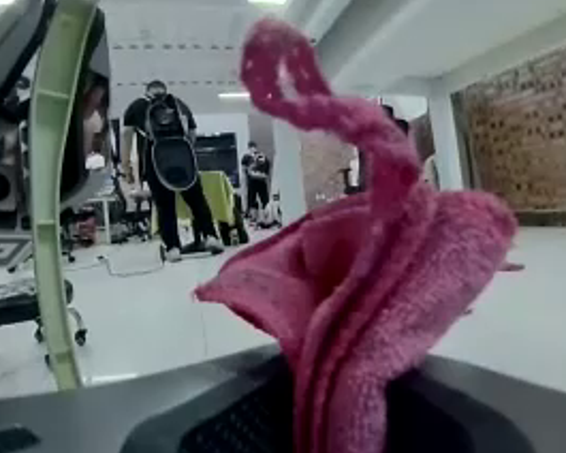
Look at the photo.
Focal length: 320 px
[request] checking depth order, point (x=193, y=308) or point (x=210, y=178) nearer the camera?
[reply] Point (x=193, y=308), I think.
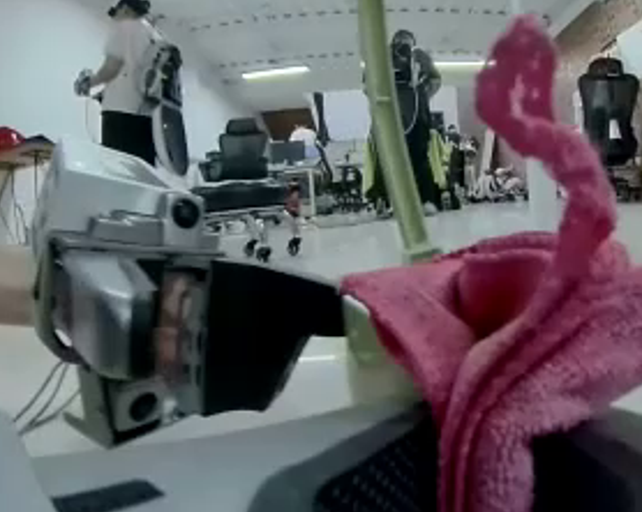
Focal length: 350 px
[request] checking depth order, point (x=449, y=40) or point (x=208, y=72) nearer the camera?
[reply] Point (x=449, y=40), I think.
